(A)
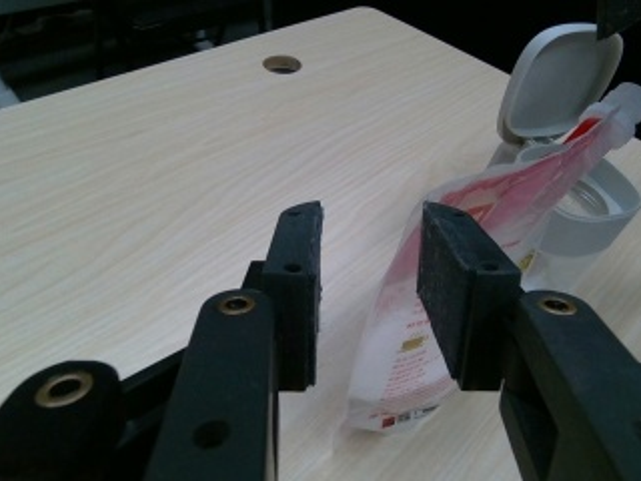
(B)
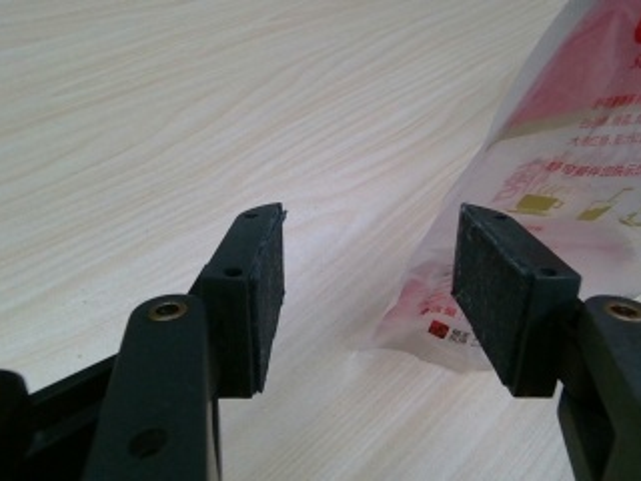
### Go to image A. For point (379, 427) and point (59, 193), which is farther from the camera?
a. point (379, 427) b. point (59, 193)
b.

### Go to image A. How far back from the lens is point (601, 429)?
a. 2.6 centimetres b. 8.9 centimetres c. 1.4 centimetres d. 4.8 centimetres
d.

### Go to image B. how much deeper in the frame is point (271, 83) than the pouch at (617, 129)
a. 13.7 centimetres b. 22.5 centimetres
b.

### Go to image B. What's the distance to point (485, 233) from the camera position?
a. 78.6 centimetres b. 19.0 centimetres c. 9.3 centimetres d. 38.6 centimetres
c.

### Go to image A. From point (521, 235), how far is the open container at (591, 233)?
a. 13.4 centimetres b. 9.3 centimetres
a.

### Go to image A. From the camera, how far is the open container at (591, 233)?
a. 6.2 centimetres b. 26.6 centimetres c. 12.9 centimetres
b.

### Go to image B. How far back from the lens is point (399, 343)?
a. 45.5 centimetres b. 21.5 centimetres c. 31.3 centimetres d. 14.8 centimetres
b.

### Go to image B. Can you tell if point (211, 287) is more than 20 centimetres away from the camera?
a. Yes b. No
b.

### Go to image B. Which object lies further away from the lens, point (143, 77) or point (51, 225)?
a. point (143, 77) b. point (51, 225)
a.

